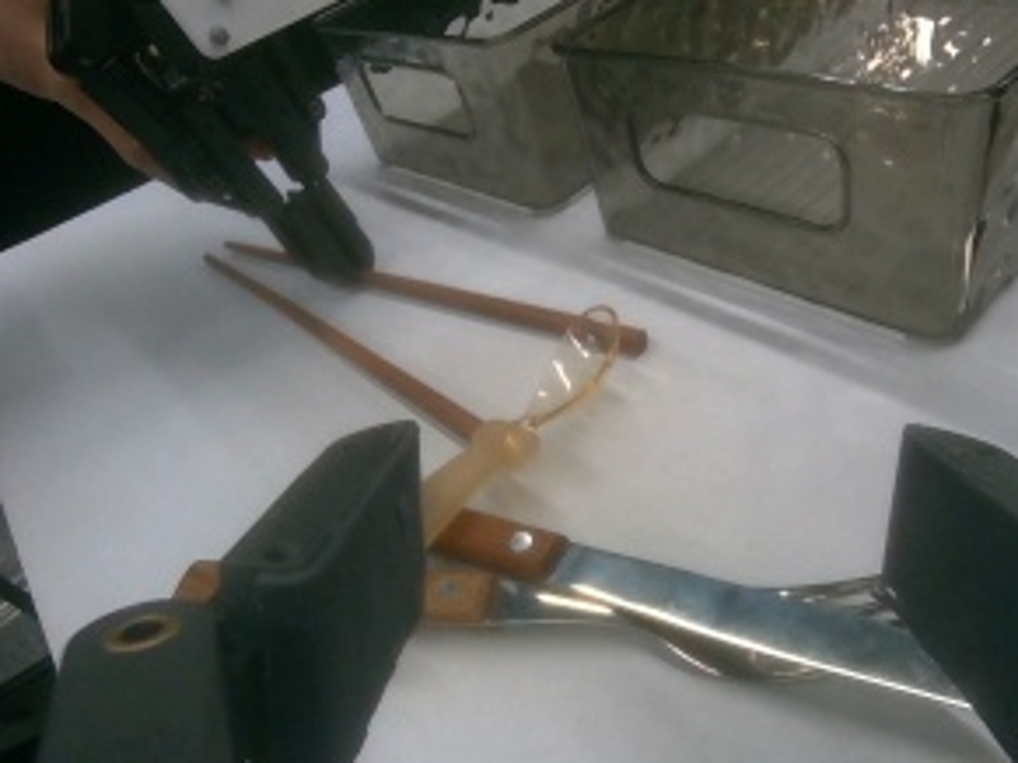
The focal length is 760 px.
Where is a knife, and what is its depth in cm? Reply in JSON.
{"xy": [827, 638], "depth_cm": 16.2}
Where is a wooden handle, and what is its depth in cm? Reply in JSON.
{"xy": [519, 551], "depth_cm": 19.2}
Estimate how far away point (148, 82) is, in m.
0.260
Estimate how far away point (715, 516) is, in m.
0.203
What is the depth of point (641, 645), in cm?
18.1
